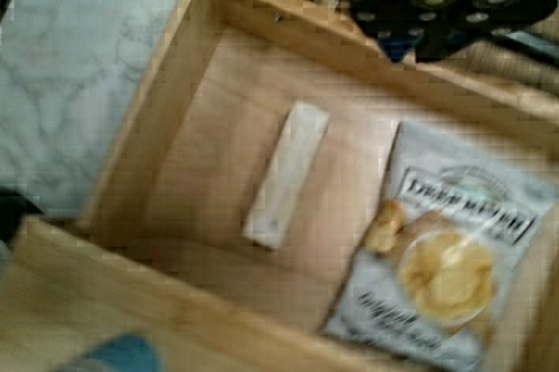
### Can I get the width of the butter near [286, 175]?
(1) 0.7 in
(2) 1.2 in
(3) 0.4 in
2

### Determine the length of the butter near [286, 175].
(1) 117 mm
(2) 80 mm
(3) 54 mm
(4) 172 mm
1

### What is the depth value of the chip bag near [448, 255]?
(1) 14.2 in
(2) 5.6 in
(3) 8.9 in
1

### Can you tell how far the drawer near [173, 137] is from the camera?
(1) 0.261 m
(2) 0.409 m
2

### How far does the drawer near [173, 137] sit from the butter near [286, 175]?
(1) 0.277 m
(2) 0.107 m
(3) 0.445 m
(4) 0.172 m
2

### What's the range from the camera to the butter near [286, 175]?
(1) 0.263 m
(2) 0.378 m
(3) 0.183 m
2

